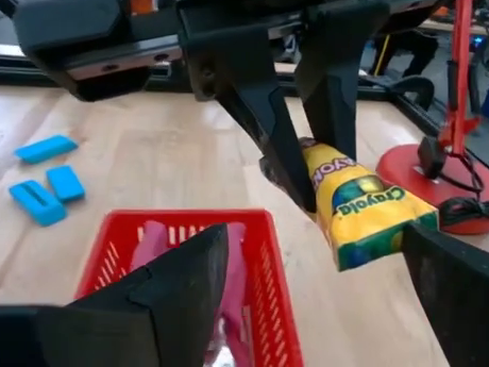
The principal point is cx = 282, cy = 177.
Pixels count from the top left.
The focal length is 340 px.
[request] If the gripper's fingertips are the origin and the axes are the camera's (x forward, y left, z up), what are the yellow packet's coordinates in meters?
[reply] (-0.006, -0.015, 0.009)
